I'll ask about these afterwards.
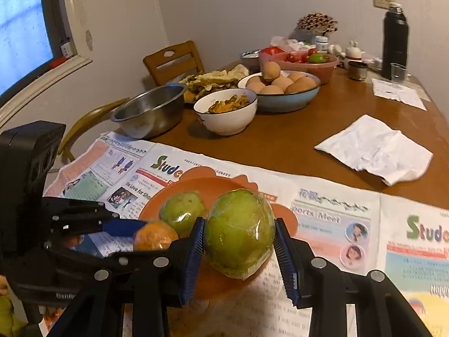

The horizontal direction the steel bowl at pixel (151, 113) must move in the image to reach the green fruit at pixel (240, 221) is right.
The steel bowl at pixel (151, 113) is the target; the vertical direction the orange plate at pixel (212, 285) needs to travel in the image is up.
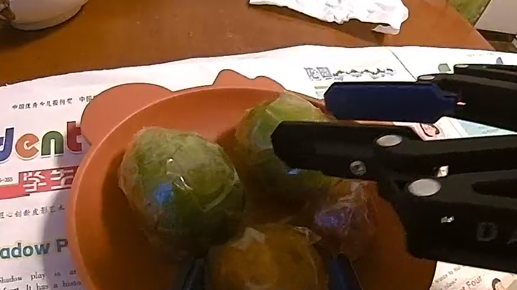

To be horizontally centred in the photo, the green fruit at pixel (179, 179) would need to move right.
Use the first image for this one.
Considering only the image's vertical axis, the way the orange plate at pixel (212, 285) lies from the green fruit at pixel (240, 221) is down.
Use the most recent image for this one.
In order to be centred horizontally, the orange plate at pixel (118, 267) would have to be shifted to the right.
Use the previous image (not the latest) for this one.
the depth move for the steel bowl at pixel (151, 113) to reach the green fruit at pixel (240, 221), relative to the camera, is closer
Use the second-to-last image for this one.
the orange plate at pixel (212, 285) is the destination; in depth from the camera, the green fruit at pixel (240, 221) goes farther
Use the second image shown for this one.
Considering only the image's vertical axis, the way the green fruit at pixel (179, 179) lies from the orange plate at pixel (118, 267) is up.
